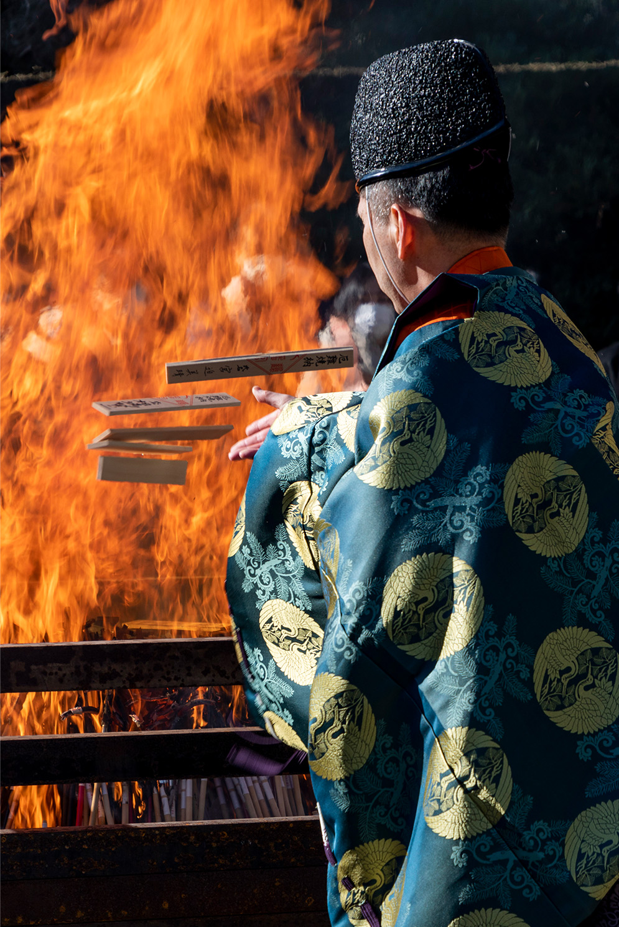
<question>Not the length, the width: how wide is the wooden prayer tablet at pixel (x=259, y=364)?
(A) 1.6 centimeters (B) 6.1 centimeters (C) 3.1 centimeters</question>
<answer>(C)</answer>
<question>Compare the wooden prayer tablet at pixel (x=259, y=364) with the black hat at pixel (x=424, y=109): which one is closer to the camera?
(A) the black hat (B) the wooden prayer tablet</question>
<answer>(A)</answer>
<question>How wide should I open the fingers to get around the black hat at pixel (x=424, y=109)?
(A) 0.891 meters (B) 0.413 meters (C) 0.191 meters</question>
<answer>(C)</answer>
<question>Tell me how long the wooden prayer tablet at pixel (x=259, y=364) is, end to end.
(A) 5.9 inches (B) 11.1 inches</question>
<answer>(B)</answer>
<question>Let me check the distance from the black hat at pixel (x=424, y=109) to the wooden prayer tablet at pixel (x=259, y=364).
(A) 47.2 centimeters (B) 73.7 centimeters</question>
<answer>(A)</answer>
